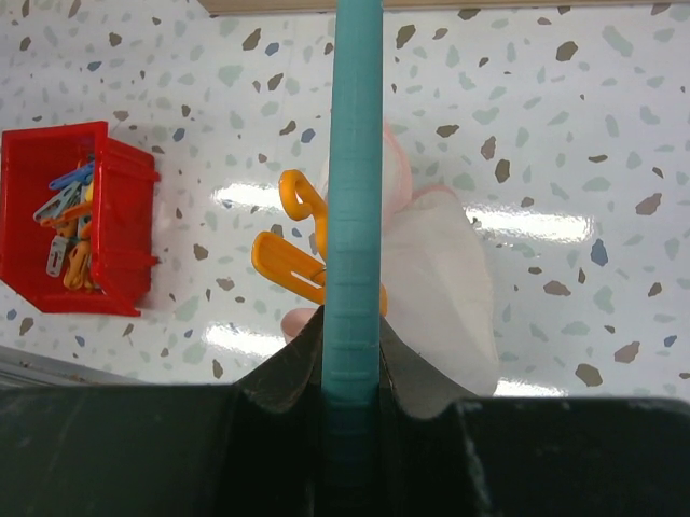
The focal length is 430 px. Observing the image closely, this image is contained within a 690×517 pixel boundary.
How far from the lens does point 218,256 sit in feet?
1.407

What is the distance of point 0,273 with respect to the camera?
39.7 centimetres

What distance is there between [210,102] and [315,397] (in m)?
0.430

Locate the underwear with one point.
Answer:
[442, 280]

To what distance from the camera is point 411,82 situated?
1.270ft

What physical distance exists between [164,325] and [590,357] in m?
0.403

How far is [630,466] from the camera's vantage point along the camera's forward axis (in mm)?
31

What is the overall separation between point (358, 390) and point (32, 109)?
604mm

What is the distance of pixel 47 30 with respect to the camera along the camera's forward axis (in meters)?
0.496

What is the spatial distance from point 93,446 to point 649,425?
0.043 m

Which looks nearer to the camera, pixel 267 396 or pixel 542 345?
pixel 267 396

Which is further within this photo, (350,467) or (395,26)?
(395,26)

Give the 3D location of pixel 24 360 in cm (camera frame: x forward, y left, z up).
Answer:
(48.5, 38.2, -11.0)

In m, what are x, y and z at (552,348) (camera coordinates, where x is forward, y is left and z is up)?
(0.350, -0.165, -0.069)

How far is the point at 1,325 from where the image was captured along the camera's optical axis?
49.7 cm

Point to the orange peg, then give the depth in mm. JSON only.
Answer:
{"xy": [283, 259], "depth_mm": 135}

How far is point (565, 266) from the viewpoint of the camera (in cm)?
35.0

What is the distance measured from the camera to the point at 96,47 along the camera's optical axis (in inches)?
18.82

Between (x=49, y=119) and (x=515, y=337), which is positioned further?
(x=49, y=119)
